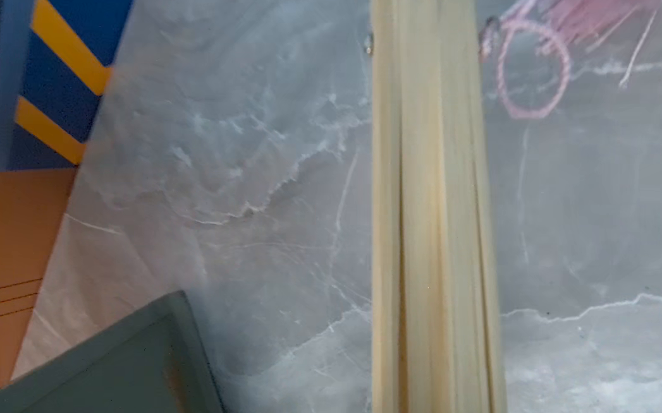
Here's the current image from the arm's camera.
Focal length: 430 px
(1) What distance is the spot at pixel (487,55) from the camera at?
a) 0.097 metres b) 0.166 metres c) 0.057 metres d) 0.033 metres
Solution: b) 0.166 metres
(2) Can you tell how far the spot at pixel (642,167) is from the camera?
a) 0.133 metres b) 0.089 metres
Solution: a) 0.133 metres
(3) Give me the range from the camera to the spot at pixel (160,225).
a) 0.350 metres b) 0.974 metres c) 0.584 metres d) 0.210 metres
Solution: a) 0.350 metres
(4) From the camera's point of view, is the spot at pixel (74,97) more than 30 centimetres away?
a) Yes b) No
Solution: a) Yes
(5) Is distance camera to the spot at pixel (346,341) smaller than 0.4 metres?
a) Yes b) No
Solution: a) Yes
